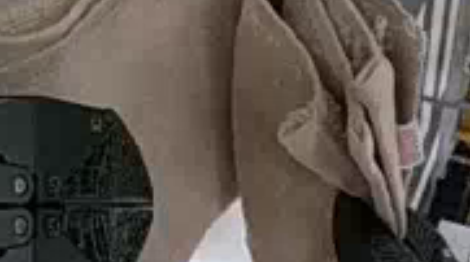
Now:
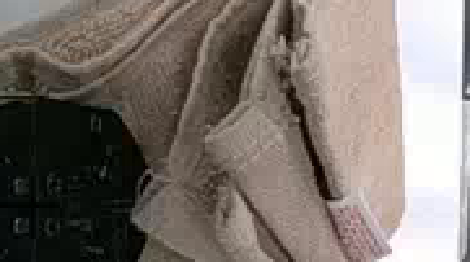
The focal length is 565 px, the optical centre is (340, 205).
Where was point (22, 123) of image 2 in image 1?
moved
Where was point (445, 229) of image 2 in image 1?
hidden
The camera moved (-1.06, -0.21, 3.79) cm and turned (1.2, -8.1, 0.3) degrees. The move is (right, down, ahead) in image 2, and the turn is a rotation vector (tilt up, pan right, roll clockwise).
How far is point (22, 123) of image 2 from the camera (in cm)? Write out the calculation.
In image 1: it moved, so can't triangulate
Depth by eye ~ 13.3 cm
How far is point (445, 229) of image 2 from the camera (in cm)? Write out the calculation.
In image 1: hidden, so can't triangulate
Depth by eye ~ 74.1 cm
